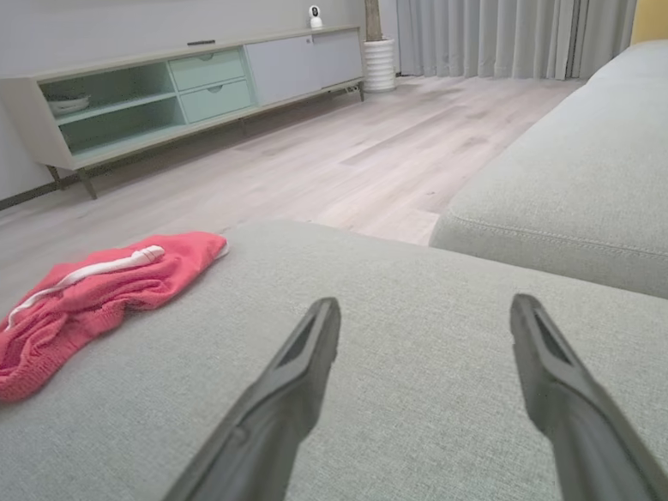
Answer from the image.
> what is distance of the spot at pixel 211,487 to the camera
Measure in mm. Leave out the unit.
62
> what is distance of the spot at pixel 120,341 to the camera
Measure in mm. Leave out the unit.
412
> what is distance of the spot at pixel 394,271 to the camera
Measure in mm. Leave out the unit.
432
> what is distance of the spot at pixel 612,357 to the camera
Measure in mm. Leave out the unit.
265
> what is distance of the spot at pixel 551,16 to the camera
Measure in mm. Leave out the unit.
3070
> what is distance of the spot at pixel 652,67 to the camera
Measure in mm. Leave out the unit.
1306
